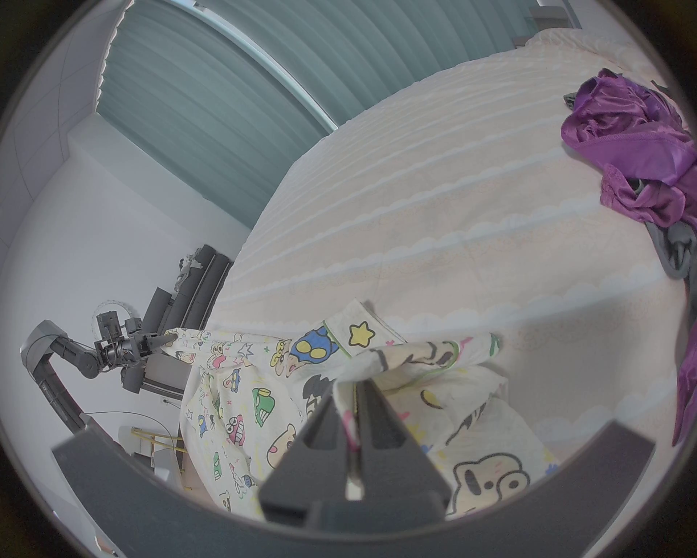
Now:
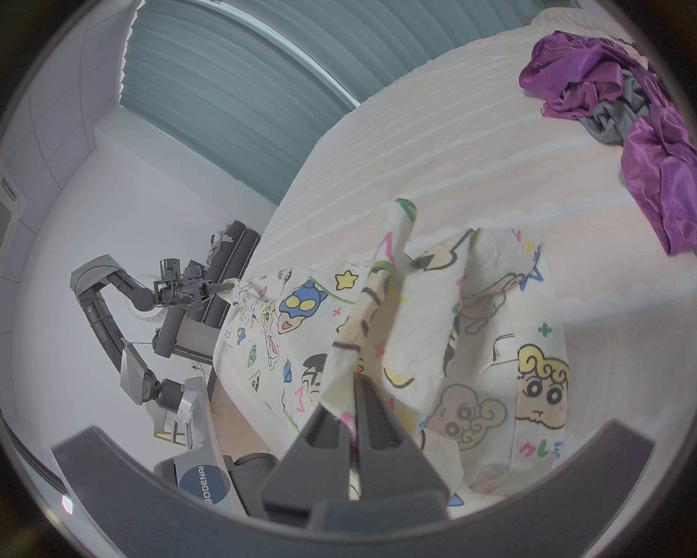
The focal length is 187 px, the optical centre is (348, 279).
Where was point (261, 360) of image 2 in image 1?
[227, 480]
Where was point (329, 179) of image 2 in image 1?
[296, 232]
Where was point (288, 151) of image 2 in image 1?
[262, 173]
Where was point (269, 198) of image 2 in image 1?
[241, 220]
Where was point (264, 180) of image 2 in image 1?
[237, 202]
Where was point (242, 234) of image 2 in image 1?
[212, 259]
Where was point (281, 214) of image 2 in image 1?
[245, 259]
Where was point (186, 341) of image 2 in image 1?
[155, 374]
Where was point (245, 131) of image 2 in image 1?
[218, 150]
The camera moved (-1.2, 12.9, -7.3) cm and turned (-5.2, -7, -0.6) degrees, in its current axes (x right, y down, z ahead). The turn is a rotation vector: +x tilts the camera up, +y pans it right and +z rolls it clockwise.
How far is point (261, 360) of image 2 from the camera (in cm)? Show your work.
In image 1: (227, 480)
Lens distortion: too large to triangulate
Depth ≈ 25.8 cm
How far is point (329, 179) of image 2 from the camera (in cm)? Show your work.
In image 1: (296, 232)
Lens distortion: too large to triangulate
Depth ≈ 46.4 cm
